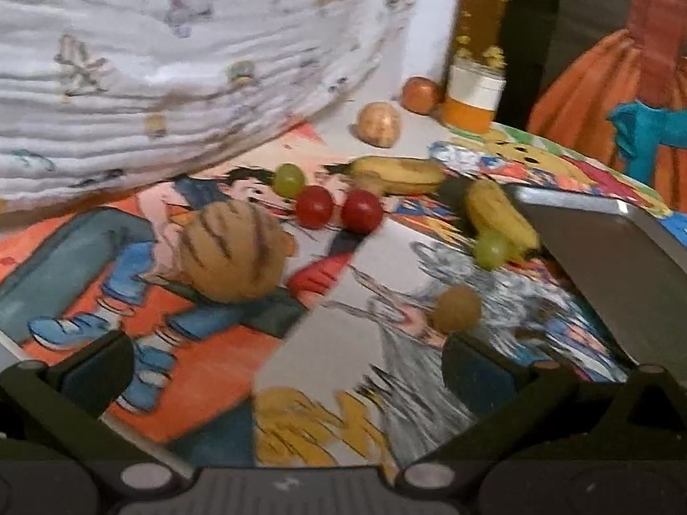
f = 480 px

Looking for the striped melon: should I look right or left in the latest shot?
left
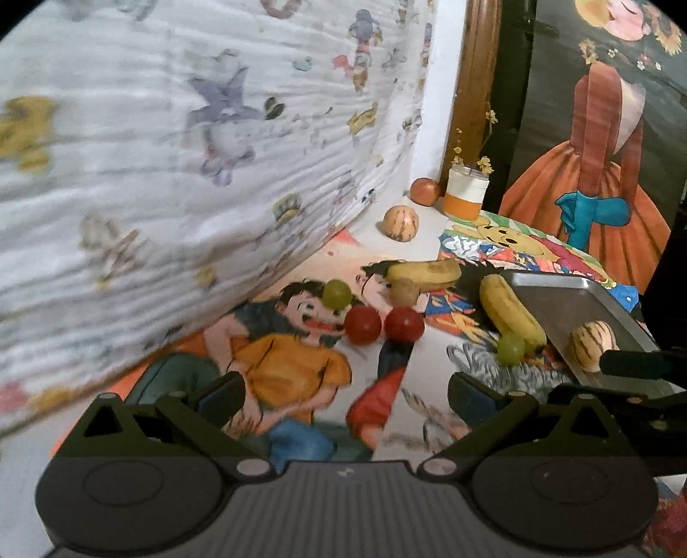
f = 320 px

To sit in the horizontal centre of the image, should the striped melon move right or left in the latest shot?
left
